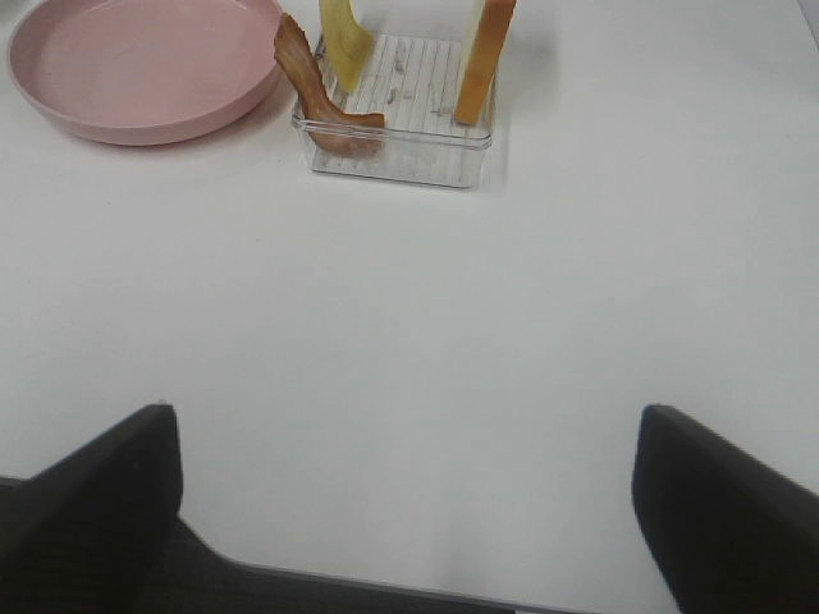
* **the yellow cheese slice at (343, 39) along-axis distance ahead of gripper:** 42.0 cm
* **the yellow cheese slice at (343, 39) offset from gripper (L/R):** Left by 4.1 cm
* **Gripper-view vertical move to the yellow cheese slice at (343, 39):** Up
